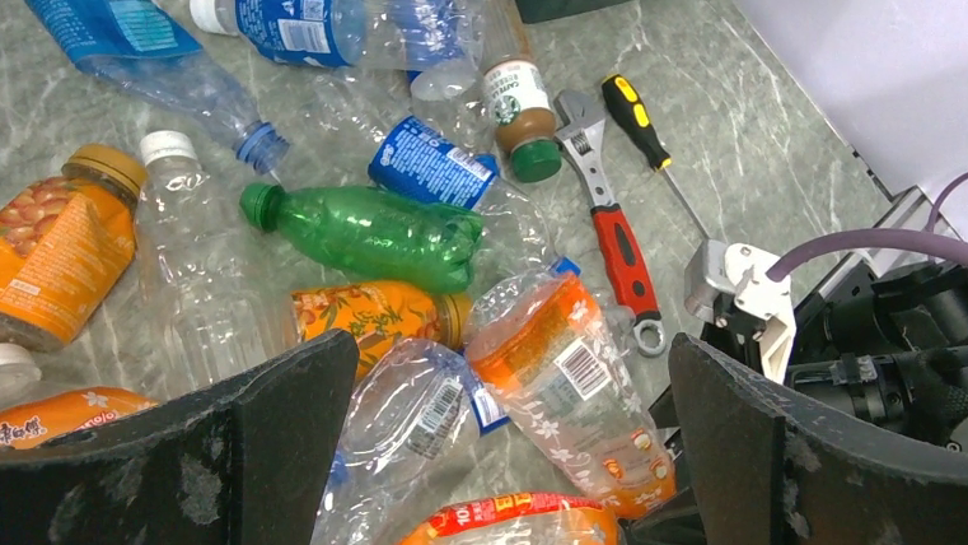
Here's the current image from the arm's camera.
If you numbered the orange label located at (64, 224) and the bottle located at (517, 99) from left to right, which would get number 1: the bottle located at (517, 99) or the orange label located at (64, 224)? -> the orange label
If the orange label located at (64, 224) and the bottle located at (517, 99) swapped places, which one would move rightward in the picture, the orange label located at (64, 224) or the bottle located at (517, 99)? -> the orange label
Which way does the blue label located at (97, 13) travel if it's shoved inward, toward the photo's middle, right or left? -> right
